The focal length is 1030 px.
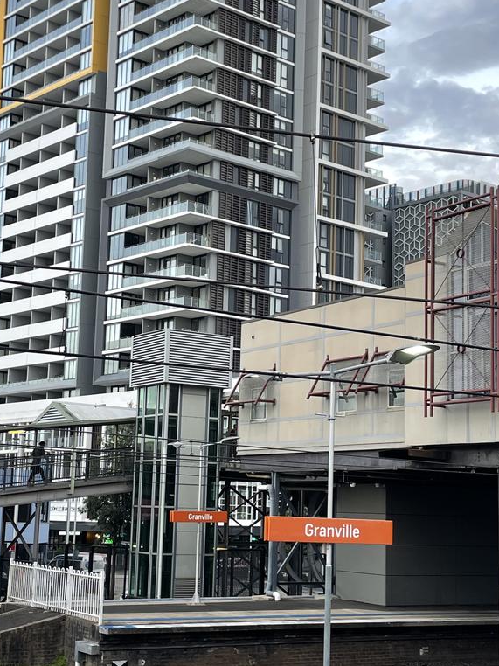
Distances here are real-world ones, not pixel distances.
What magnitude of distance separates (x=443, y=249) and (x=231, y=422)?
78.5 ft

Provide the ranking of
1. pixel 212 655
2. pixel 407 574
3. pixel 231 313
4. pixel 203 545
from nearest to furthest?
pixel 231 313 < pixel 212 655 < pixel 407 574 < pixel 203 545

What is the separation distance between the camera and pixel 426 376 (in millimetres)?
30211

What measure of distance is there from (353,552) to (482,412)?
1068 cm

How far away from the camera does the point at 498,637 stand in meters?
33.4

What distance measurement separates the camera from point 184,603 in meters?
34.8

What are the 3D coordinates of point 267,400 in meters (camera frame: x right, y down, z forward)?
(0.71, 2.62, 39.74)

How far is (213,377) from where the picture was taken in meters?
46.4

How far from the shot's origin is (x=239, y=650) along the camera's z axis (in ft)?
92.3

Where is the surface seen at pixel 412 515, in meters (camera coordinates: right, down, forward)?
(5.91, 6.63, 37.26)

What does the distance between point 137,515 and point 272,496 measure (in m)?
9.59

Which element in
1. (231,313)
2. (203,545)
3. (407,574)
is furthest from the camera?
(203,545)

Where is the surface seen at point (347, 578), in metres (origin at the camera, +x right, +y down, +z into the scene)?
(3.64, 9.11, 38.09)

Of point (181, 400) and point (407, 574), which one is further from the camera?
point (181, 400)

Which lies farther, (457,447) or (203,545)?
(203,545)

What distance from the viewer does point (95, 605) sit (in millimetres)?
27506

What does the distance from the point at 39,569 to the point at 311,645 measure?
879cm

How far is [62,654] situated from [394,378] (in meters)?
13.6

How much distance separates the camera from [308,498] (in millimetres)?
43974

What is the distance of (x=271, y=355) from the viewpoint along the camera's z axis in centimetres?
3993

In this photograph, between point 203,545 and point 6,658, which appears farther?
point 203,545

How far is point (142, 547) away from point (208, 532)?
2.88m

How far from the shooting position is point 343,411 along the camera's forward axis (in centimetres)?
3632
